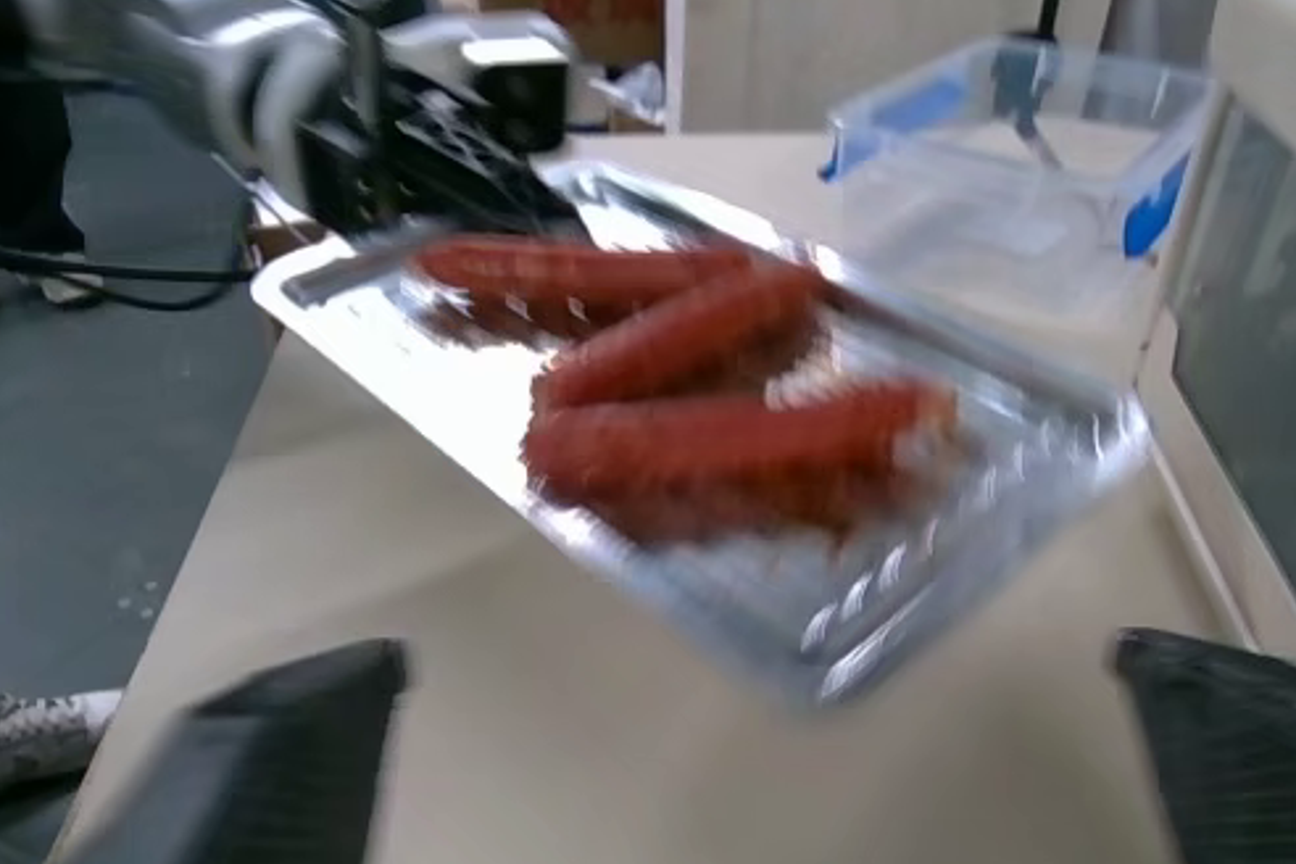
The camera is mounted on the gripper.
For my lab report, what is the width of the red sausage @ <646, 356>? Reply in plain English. 0.9 in wide.
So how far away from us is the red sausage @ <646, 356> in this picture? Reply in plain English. 10.9 in or so.
